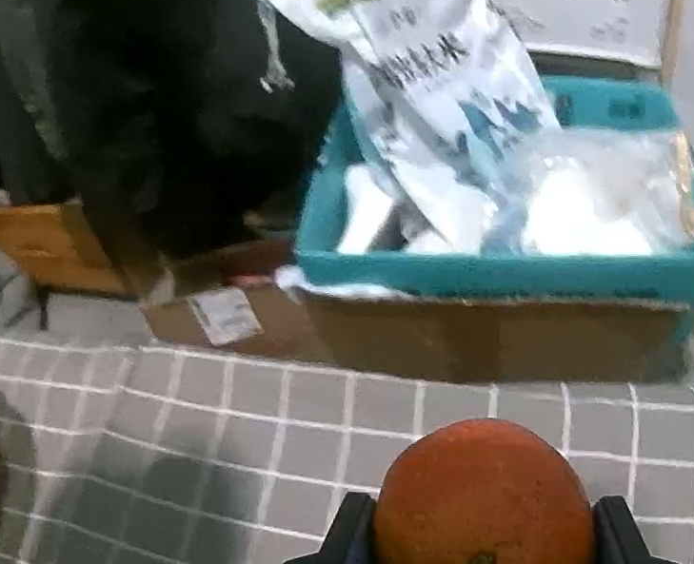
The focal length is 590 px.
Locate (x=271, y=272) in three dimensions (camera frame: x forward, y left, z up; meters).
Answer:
(0.838, 0.108, 0.015)

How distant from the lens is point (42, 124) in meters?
0.620

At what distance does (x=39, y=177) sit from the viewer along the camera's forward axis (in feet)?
2.195

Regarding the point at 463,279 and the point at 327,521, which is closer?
the point at 327,521

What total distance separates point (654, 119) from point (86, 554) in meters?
0.644

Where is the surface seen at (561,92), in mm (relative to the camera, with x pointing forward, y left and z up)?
(587, -221, 213)

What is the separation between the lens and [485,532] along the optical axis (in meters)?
0.087

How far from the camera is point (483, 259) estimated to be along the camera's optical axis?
43.7 centimetres

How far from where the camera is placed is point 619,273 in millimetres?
421

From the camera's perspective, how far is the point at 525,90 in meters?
0.545

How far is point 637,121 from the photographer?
579mm

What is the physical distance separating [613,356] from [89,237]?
784 millimetres

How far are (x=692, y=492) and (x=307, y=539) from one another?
215 mm

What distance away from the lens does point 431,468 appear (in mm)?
98

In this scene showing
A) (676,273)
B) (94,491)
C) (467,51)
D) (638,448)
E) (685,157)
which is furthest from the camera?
(467,51)

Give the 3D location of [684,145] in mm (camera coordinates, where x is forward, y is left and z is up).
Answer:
(362, -232, 105)

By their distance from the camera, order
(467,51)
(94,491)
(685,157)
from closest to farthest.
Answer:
(94,491)
(685,157)
(467,51)

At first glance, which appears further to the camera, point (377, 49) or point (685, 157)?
point (377, 49)

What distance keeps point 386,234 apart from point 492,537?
0.459 meters

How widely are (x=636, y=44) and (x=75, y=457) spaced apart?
2.166ft

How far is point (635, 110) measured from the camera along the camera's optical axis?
576 millimetres

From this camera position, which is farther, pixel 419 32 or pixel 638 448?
pixel 419 32

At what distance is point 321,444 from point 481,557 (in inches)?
9.89
